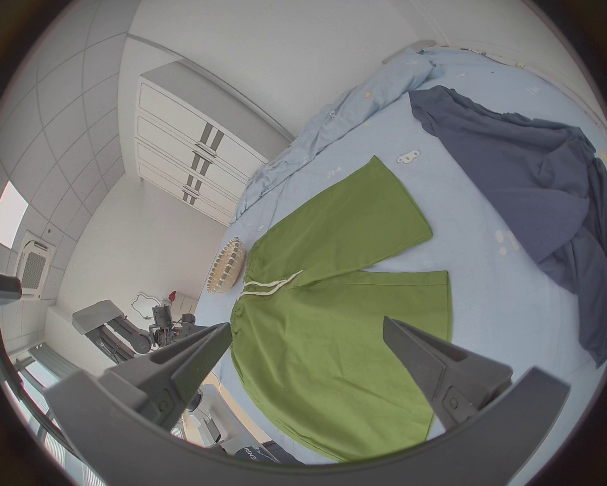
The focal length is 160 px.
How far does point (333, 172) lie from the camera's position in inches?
18.46

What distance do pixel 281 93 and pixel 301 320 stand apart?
1801 mm

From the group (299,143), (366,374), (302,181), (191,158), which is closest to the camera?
(366,374)

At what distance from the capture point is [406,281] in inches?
7.39

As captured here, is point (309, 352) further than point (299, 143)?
No

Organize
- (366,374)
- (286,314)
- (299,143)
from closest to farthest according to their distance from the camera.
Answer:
(366,374), (286,314), (299,143)

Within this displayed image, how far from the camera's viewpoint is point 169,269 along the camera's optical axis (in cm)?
259.3

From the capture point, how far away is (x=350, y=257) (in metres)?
0.269

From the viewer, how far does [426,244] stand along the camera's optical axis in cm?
19.1

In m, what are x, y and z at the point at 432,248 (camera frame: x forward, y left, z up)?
(0.184, -0.174, -0.007)

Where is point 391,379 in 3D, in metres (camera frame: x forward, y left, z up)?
(0.141, -0.105, -0.159)

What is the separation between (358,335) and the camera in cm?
19.9

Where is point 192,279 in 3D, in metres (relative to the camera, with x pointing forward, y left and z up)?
(2.844, 2.194, -0.715)

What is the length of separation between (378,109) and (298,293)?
0.649 metres

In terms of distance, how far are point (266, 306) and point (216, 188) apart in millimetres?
1859

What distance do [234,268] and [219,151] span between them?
130.3cm

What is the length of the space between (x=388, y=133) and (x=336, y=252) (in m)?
0.359

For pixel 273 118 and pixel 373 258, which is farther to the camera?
pixel 273 118

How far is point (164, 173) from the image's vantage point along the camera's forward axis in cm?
160.0

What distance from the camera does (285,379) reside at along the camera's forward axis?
0.234 meters

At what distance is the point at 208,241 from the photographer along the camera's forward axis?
3.058 metres

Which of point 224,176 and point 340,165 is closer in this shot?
point 340,165

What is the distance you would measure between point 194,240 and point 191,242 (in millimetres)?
64
